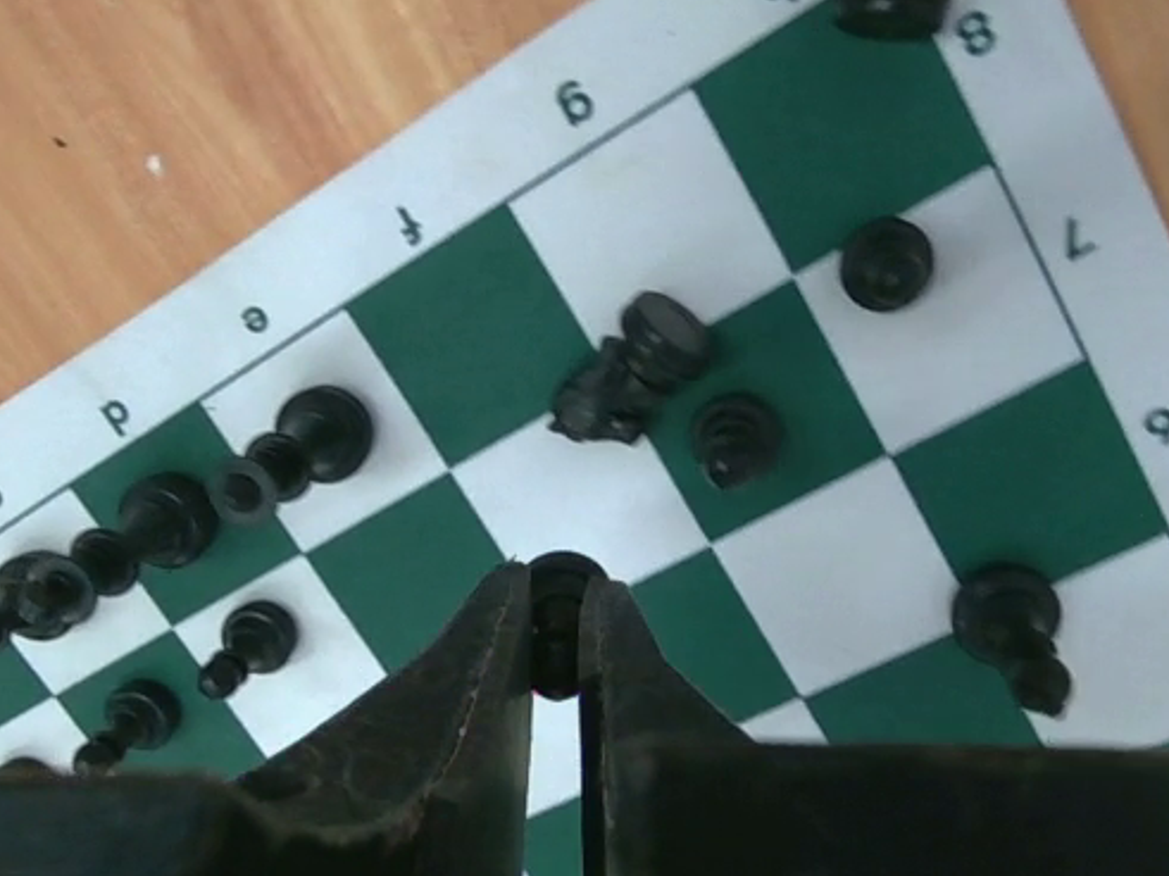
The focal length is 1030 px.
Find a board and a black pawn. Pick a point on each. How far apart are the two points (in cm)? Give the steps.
Board: pixel (1020, 427), depth ≈ 18.1 cm
Black pawn: pixel (263, 636), depth ≈ 20.9 cm
Offset in the image plane ≈ 14.9 cm
Depth offset = 20.9 − 18.1 = 2.8 cm
Distance = √(offset in the image plane² + depth offset²) = √(14.9² + 2.8²) = 15.2 cm
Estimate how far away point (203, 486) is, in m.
0.21
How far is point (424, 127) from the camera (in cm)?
17.9
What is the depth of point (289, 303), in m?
0.19
